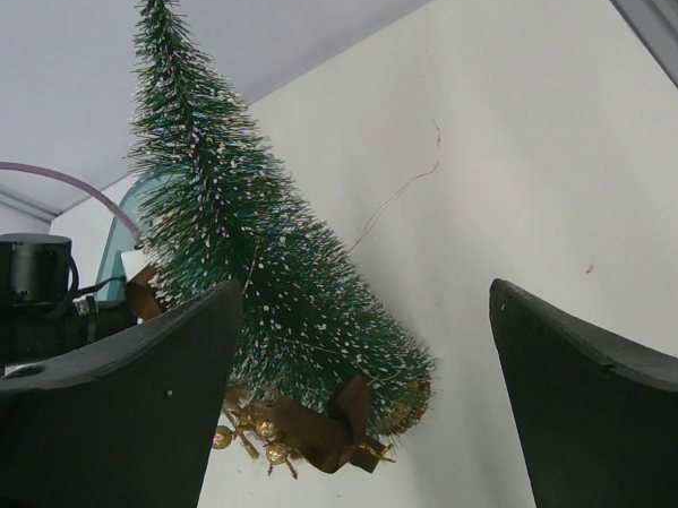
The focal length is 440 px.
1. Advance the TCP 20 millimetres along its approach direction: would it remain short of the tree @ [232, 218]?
Yes
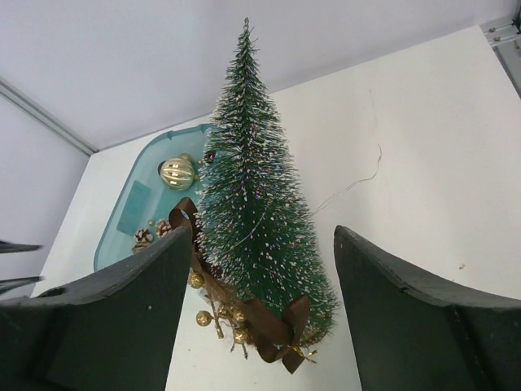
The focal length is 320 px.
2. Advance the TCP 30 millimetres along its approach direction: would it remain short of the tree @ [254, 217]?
Yes
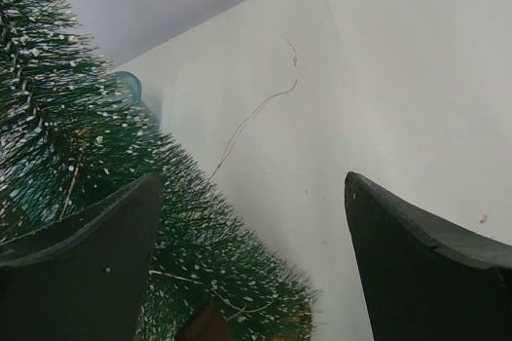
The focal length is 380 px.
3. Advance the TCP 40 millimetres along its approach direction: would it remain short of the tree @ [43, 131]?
No
